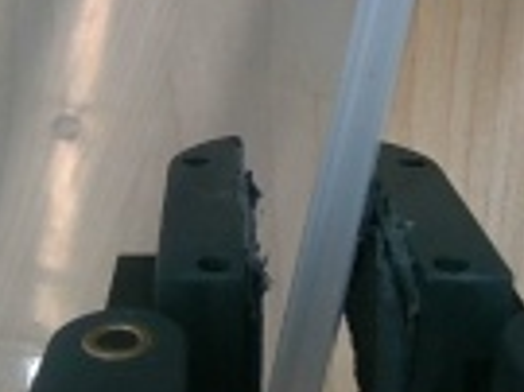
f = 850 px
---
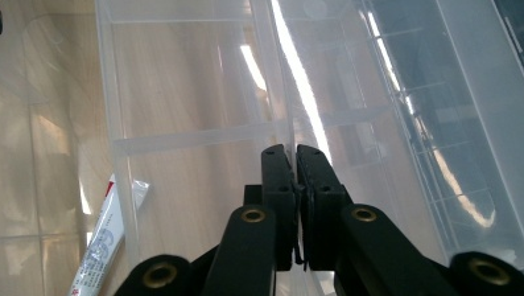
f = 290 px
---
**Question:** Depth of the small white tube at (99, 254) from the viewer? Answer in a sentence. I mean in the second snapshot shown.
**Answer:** The small white tube at (99, 254) sits about 9.5 inches away.

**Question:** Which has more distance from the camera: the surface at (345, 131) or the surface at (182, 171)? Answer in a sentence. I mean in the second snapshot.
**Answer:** The farther one is the surface at (345, 131).

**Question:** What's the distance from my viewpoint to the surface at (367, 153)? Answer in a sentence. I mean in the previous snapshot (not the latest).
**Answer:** The surface at (367, 153) sits about 3.6 inches away.

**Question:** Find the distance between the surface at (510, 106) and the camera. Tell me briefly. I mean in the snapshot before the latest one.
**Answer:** Close to 7.1 inches.

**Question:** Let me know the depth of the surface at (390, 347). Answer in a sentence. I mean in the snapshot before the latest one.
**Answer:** It's 3.3 inches away.

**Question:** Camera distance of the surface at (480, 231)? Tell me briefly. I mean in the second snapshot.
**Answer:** About 13.0 inches.

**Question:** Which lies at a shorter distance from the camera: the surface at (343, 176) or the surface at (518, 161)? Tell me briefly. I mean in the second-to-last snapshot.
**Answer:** The surface at (343, 176).

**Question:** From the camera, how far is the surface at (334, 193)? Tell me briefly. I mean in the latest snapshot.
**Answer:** 3.1 inches.

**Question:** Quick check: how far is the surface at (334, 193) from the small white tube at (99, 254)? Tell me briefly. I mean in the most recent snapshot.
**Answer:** Roughly 9.4 inches in a straight line.

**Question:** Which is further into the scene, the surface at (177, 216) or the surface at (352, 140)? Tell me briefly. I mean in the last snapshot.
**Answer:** Farther: the surface at (352, 140)

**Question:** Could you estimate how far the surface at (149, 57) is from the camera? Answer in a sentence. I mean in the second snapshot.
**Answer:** It's roughly 11.8 inches from the lens.

